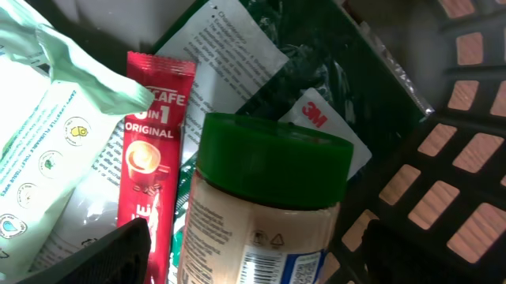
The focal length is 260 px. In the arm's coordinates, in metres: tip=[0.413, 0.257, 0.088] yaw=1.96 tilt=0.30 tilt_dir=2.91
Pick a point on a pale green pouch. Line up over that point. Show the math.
Pale green pouch: at (55, 146)
Spot straight below the gripper: (251, 233)
Gap right in the image ≈ -0.083 m
Gap up in the image ≈ 0.027 m
Image right, in the arm's axes = (cos(yaw), sin(yaw)) = (cos(1.96), sin(1.96)) = (-0.379, 0.925)
Image up, in the arm's axes = (-sin(yaw), cos(yaw)) = (-0.925, -0.379)
Move = gap right * image right + gap up * image up = -0.083 * (-0.379, 0.925) + 0.027 * (-0.925, -0.379) = (0.006, -0.087) m
New position = tip + move = (0.413, 0.257) + (0.006, -0.087) = (0.419, 0.170) m
Distance to move = sqrt(0.006^2 + (-0.087)^2) = 0.087 m
Lined up already (within 0.02 m)? 0.087 >= 0.02, so no
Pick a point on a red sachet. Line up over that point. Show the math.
Red sachet: at (164, 74)
Spot straight below the gripper: (251, 233)
Gap right in the image ≈ -0.035 m
Gap up in the image ≈ 0.059 m
Image right, in the arm's axes = (cos(yaw), sin(yaw)) = (cos(1.96), sin(1.96)) = (-0.379, 0.925)
Image up, in the arm's axes = (-sin(yaw), cos(yaw)) = (-0.925, -0.379)
Move = gap right * image right + gap up * image up = -0.035 * (-0.379, 0.925) + 0.059 * (-0.925, -0.379) = (-0.041, -0.055) m
New position = tip + move = (0.413, 0.257) + (-0.041, -0.055) = (0.372, 0.202) m
Distance to move = sqrt((-0.041)^2 + (-0.055)^2) = 0.069 m
Lined up already (within 0.02 m)? 0.069 >= 0.02, so no
